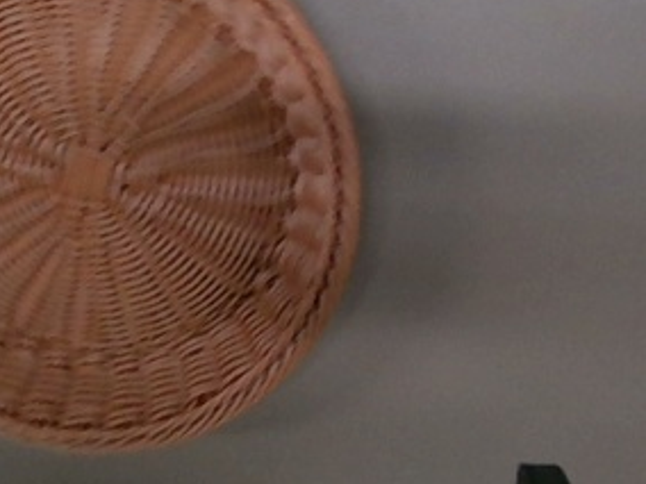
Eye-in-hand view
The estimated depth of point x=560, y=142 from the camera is 47.7 centimeters.
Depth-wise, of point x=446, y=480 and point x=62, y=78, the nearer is point x=62, y=78.
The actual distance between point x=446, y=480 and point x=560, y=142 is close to 21.8 centimeters.
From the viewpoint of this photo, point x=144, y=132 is 47.3 centimeters away.
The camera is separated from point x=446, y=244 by 49.8 centimeters.
